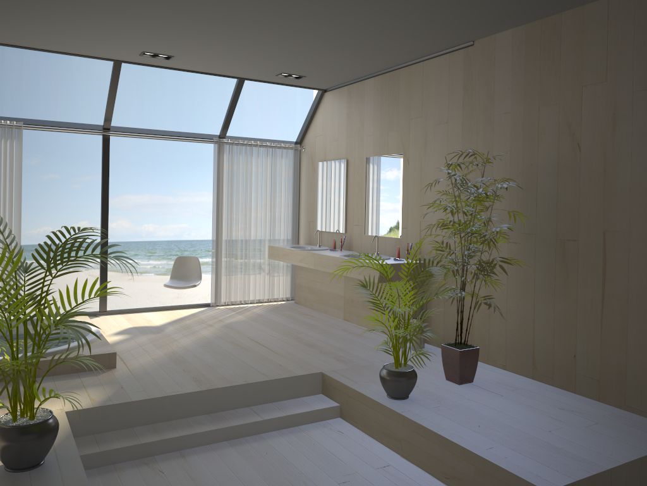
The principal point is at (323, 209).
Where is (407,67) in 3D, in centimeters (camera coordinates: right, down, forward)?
(85, -143, 566)

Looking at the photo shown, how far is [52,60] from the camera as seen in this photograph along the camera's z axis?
1531 cm

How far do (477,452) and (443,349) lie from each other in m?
1.26

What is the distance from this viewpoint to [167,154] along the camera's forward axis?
1665 centimetres

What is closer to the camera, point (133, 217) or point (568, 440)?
point (568, 440)

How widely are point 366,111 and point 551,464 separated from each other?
4.22 meters

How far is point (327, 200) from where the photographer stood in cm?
692

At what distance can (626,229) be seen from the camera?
12.1 feet

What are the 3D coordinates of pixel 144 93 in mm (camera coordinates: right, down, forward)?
(-5251, -3396, 16395)

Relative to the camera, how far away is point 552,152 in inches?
164

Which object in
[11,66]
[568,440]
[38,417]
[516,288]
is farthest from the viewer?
[11,66]

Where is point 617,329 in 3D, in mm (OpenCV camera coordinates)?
(1954, 796, 3716)

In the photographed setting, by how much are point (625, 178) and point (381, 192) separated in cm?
269

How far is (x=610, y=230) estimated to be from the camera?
12.4 ft

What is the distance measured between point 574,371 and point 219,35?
12.7ft

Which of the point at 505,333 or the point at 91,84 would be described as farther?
the point at 91,84

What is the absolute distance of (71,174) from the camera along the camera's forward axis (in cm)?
1561

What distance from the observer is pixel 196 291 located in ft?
55.6

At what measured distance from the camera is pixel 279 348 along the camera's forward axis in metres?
5.04

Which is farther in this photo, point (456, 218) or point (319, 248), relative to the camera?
point (319, 248)

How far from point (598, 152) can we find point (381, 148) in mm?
2520

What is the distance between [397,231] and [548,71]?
2.20 metres

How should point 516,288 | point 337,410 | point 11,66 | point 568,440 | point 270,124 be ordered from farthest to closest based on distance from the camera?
point 270,124
point 11,66
point 516,288
point 337,410
point 568,440
